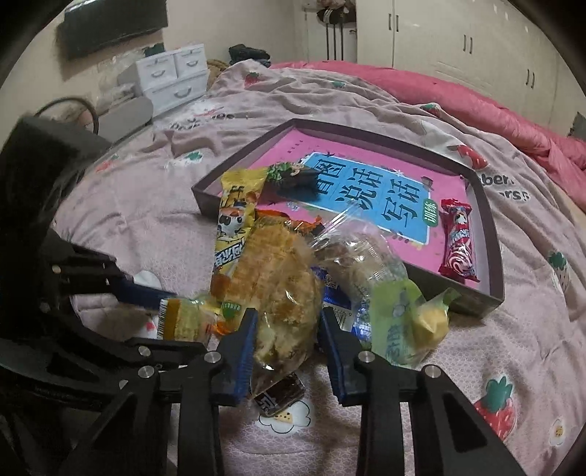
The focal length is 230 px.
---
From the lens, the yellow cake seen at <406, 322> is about 4.6 inches away.
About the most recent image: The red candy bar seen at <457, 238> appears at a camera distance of 6.1 inches.
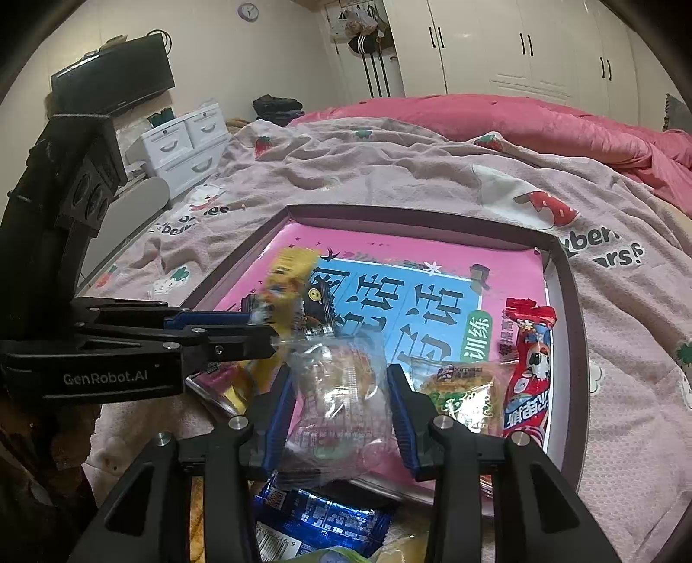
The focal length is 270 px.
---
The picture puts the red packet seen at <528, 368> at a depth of 4.4 inches.
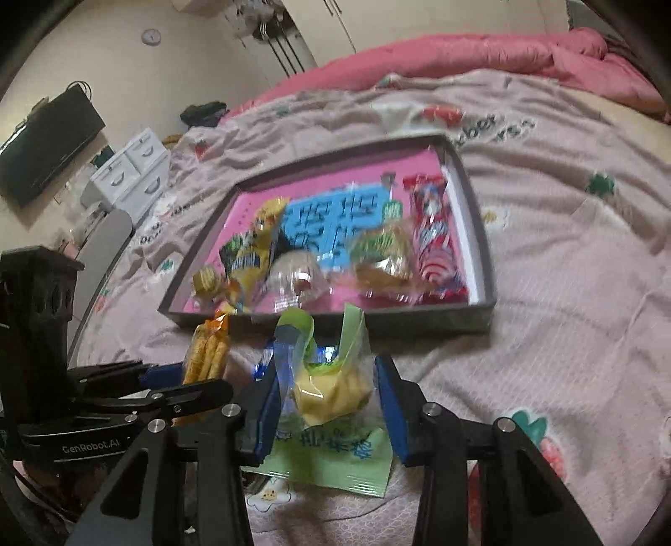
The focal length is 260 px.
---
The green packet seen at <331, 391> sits 3.5 inches from the camera.
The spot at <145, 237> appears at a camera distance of 16.6 inches.
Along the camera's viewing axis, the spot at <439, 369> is 5.4 inches out.
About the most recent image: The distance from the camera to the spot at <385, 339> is 6.4 inches.
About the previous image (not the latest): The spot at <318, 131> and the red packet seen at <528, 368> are 24.2 inches apart.
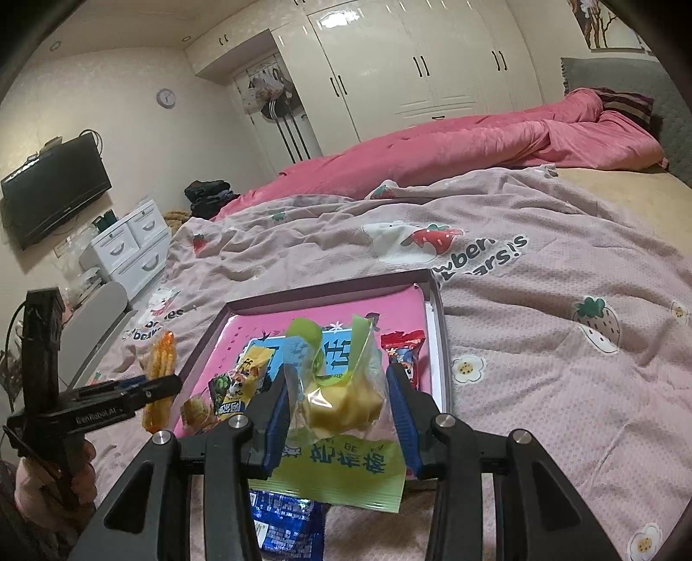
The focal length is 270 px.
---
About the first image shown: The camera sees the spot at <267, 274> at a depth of 5.6 inches.
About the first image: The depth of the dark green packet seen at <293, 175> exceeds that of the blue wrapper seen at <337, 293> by 3.7 inches.
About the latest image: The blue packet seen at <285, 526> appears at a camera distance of 5.2 inches.
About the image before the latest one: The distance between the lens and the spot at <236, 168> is 17.4 inches.
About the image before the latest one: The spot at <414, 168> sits 9.7 inches from the camera.
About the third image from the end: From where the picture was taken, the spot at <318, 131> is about 20.5 inches away.
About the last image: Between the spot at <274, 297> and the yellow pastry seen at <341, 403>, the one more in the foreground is the yellow pastry seen at <341, 403>.
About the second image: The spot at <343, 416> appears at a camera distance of 3.6 inches.
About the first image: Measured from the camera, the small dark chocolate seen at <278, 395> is 4.4 inches away.
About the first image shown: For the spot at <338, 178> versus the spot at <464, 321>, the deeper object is the spot at <338, 178>.
